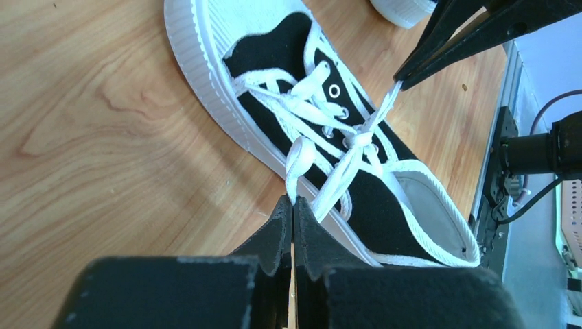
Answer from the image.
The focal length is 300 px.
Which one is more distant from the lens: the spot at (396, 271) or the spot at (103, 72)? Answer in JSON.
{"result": "spot at (103, 72)"}
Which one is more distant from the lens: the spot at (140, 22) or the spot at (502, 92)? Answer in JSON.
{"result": "spot at (502, 92)"}
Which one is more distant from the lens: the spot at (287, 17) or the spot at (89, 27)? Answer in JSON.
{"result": "spot at (287, 17)"}
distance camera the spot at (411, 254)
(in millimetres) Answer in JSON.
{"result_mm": 178}
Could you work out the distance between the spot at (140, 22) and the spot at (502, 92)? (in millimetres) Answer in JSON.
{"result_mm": 606}
